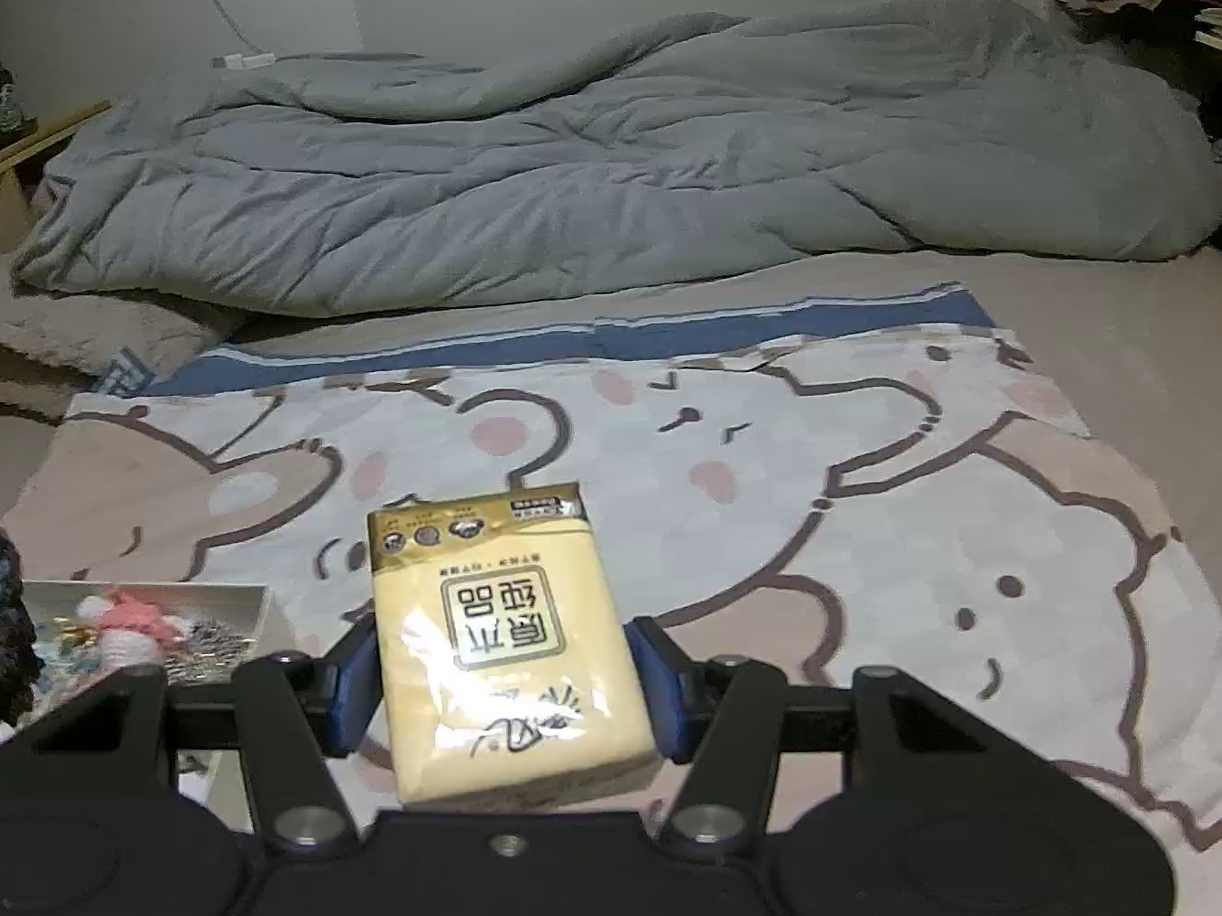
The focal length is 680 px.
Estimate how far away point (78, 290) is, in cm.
67.1
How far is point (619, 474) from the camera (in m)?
0.475
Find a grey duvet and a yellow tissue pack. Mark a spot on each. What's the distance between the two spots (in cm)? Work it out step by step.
Grey duvet: pixel (674, 150), depth: about 74.5 cm
Yellow tissue pack: pixel (512, 687), depth: about 11.3 cm
Difference in the image plane: about 45.5 cm
Depth difference = 74.5 - 11.3 = 63.2 cm
Distance = sqrt(difference in the image plane^2 + depth difference^2) = sqrt(45.5^2 + 63.2^2) = 77.9 cm
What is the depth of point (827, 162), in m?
0.678
